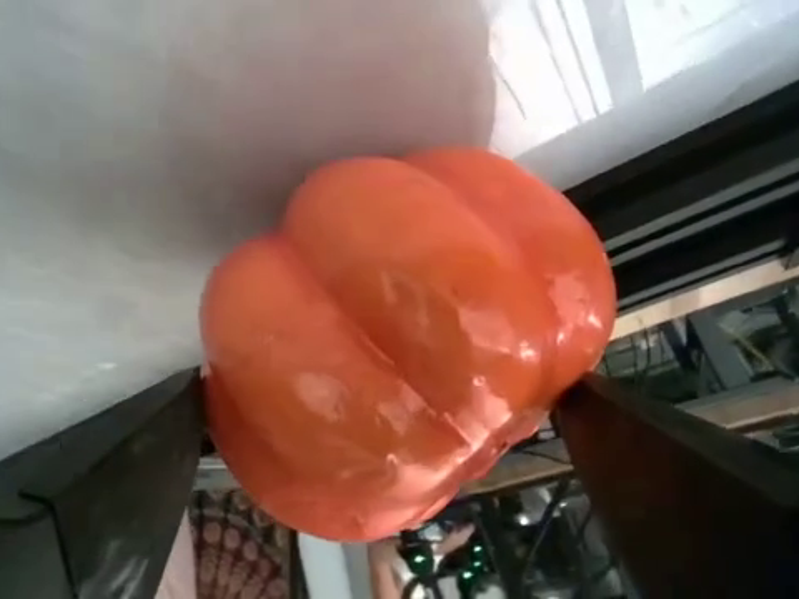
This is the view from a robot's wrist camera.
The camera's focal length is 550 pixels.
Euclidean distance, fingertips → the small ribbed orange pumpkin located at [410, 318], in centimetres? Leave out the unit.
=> 2.9
